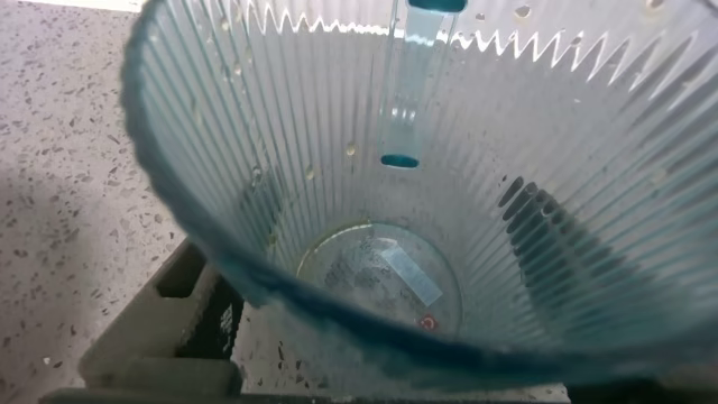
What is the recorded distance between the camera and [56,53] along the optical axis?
0.677 feet

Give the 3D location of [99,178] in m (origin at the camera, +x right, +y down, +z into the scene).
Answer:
(-0.115, -0.012, 0.161)

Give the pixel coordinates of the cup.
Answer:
(426, 225)

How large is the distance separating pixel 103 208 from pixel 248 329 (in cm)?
8.5

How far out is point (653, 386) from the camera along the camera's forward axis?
0.065 meters

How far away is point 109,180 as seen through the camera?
0.530 feet

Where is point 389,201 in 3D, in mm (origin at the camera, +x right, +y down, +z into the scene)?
(14, -2, 159)

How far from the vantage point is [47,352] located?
122 mm

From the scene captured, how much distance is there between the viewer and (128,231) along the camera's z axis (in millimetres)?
148

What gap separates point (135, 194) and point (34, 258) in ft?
0.138

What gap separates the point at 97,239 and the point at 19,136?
0.078m

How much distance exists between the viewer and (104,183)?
160 mm

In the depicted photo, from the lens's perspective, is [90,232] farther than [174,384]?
Yes

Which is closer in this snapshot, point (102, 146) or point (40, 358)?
point (40, 358)

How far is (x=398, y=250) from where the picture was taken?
0.152 m

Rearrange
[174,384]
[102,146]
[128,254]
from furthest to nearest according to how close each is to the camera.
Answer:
[102,146] → [128,254] → [174,384]

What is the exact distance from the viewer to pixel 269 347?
127 millimetres
